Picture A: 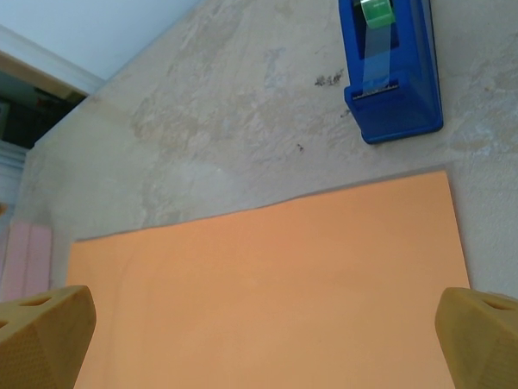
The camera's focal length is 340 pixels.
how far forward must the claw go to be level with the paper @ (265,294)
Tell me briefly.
Approximately 16.2 centimeters.
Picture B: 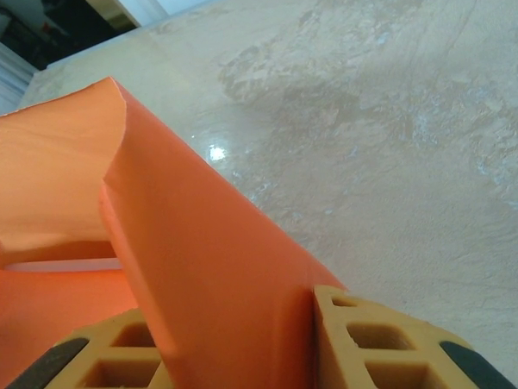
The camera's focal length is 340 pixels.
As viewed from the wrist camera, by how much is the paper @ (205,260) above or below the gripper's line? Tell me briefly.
Looks like 2.7 centimeters up.
